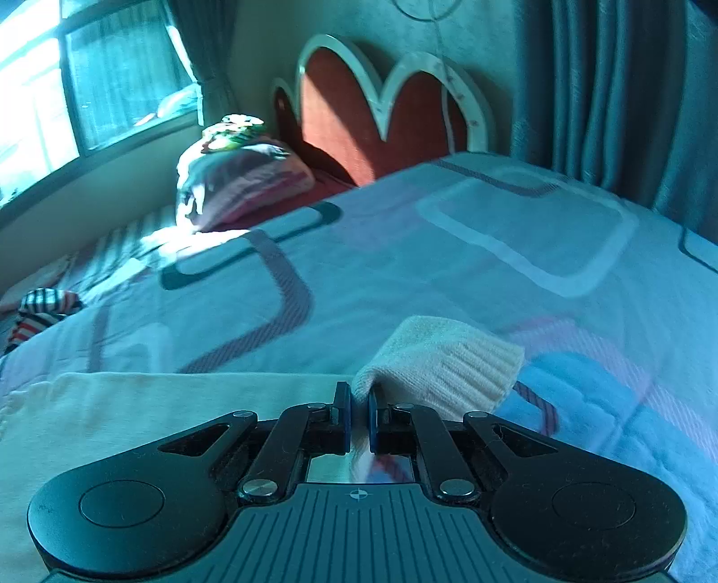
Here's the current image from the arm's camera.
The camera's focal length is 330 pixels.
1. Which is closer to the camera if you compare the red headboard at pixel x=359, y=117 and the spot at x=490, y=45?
the spot at x=490, y=45
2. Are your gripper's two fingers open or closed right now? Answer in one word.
Closed
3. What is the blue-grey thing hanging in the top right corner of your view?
It is a curtain.
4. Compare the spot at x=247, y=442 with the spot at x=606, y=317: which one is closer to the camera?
the spot at x=247, y=442
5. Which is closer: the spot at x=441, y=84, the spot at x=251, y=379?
the spot at x=251, y=379
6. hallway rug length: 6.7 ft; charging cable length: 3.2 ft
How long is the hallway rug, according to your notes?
6.7 ft
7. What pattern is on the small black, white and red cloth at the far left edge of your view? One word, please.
Striped
